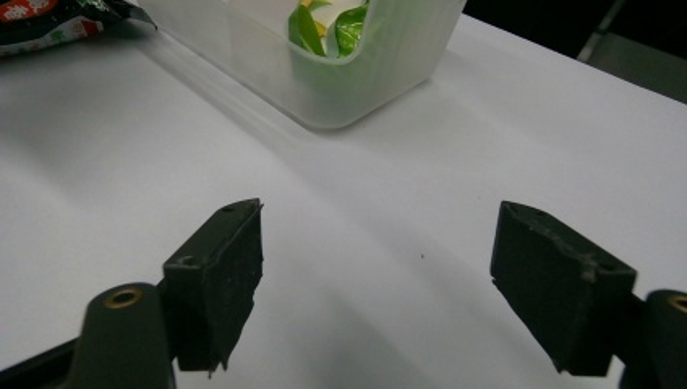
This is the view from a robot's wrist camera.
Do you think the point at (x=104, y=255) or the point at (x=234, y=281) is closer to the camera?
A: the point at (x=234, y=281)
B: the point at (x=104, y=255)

A

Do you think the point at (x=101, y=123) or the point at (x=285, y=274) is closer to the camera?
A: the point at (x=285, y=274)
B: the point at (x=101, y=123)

A

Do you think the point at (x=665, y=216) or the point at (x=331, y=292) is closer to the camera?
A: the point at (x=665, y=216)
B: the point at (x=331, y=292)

B

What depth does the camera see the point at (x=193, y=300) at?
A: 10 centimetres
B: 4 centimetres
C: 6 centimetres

C

